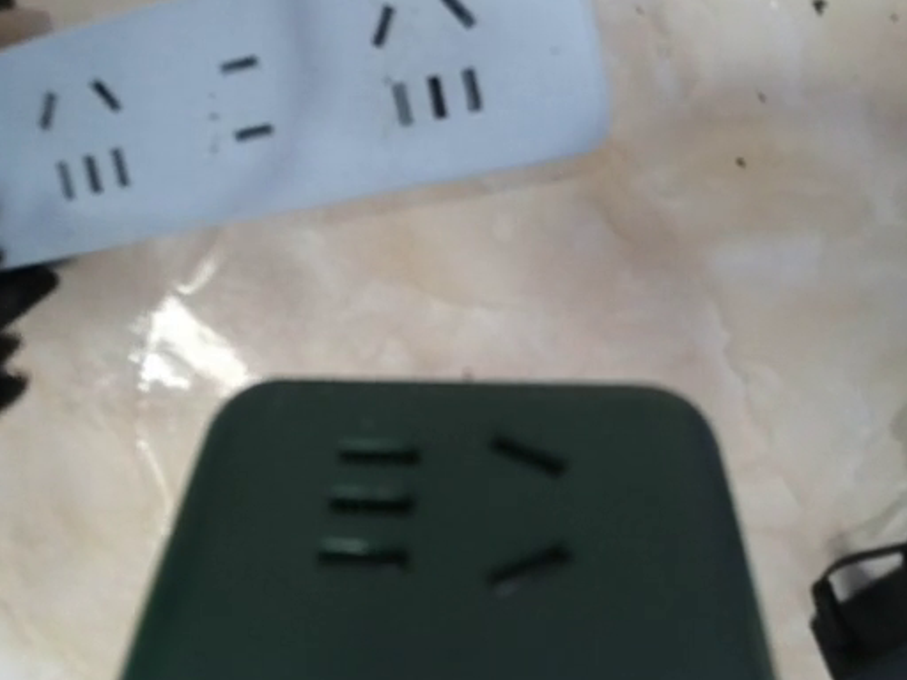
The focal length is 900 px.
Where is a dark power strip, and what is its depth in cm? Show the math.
Position in the image: (441, 548)
Edges: (169, 541), (743, 541)
Apparent size = 743 - 169 = 574 px
True size ~ 5.1 cm
Distance from the camera = focal length * true size / apparent size = 900 * 5.1 / 574 = 8.0 cm
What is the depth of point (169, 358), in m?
0.209
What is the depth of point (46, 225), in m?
0.179
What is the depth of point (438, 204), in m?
0.191
